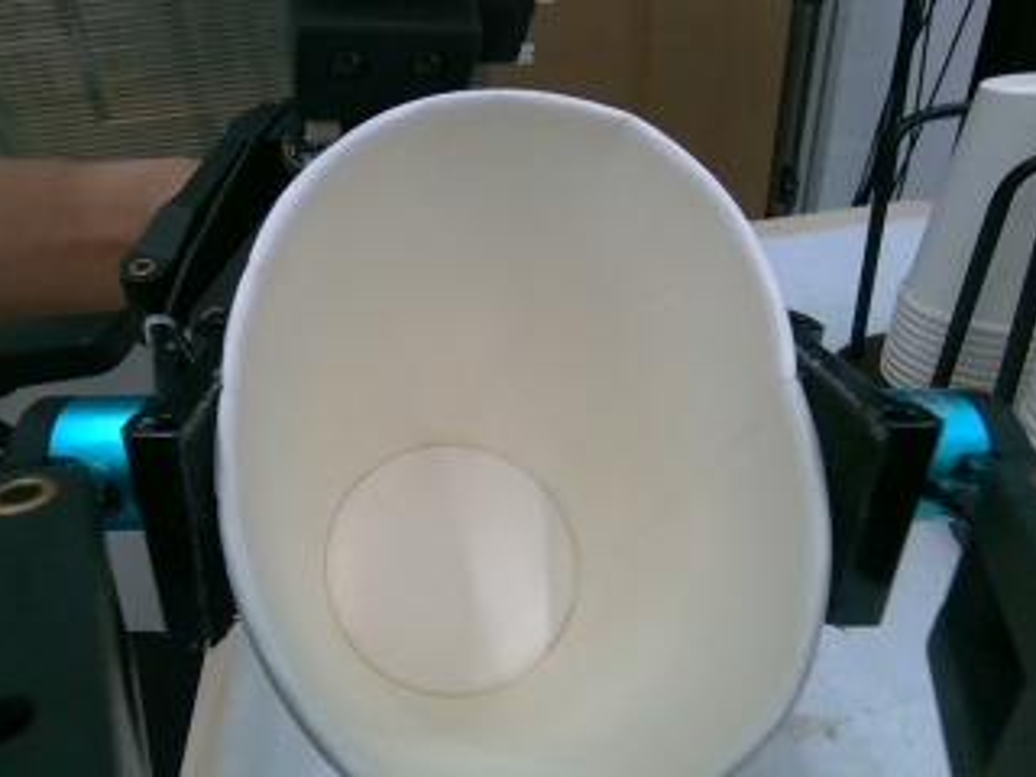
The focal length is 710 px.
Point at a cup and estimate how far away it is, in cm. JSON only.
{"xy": [519, 438], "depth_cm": 16.9}
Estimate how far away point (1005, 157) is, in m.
0.262
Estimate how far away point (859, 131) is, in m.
1.855
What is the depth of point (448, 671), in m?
0.150
